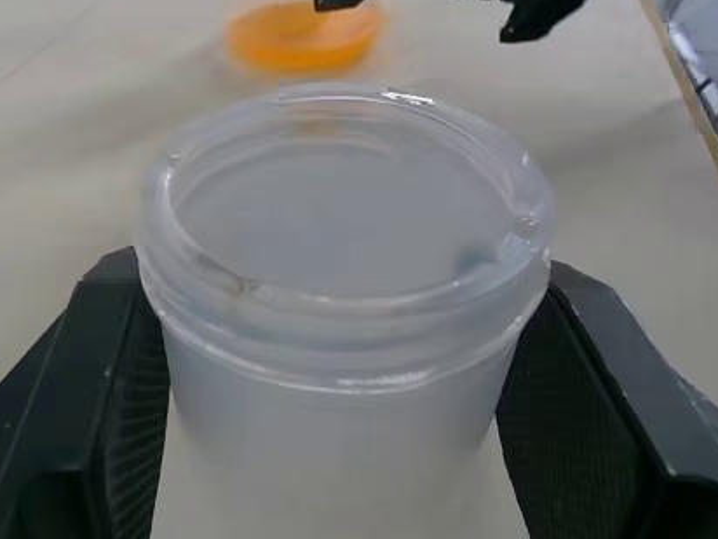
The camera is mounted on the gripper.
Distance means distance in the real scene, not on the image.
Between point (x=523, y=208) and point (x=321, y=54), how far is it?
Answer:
318 mm
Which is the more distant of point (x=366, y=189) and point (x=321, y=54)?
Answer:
point (x=321, y=54)
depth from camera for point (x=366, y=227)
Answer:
78 mm
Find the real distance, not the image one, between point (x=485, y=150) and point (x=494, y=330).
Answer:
28 mm
